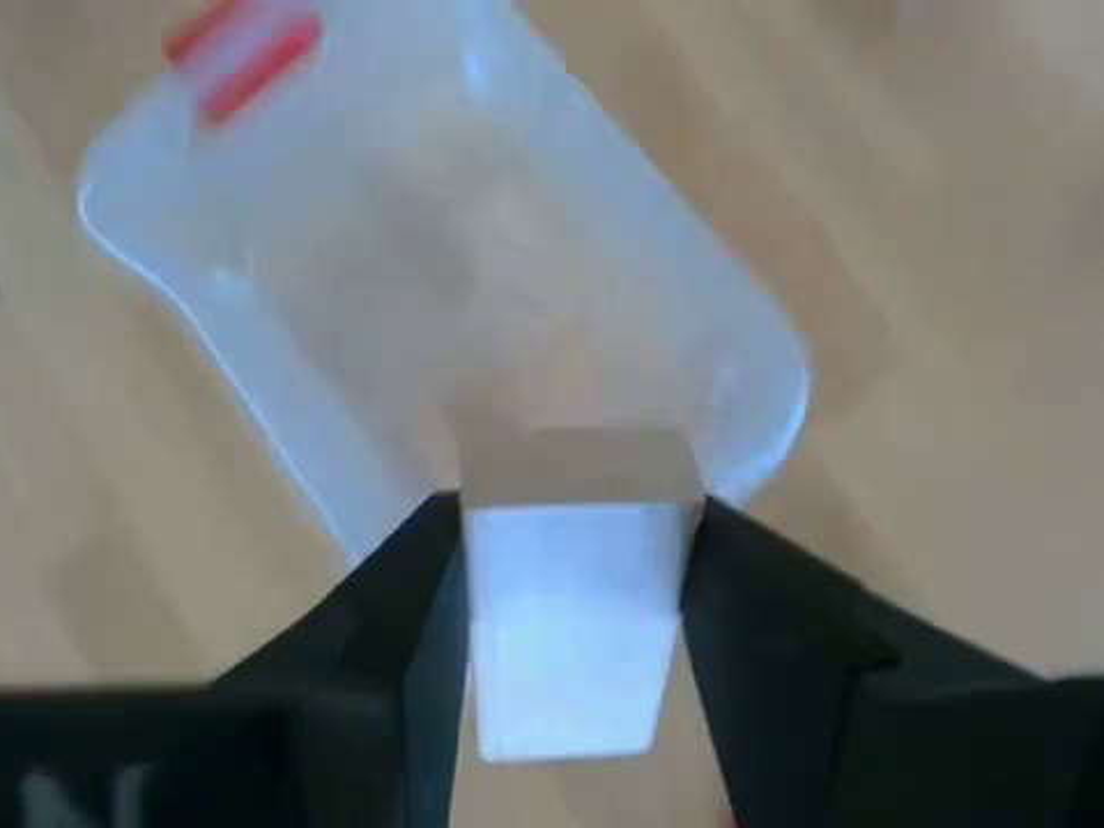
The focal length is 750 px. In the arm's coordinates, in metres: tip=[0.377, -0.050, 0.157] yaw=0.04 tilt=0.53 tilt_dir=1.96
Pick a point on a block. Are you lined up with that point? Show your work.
Block: at (580, 495)
Where the gripper would land: (562, 535)
Offset right in the picture: about 0.004 m
Offset up in the picture: about 0.005 m
Picture right, in the arm's axes = (cos(yaw), sin(yaw)) = (cos(0.04), sin(0.04)) = (0.999, 0.040)
Picture up, in the arm's axes = (-sin(yaw), cos(yaw)) = (-0.040, 0.999)
Move = offset right * picture right + offset up * picture up = 0.004 * (0.999, 0.040) + 0.005 * (-0.040, 0.999) = (0.004, 0.005) m
Target = tip + move = (0.377, -0.050) + (0.004, 0.005) = (0.381, -0.045) m
Length of the move = sqrt(0.004^2 + 0.005^2) = 0.006 m
Lined up (within 0.02 m)? 0.006 < 0.02, so yes
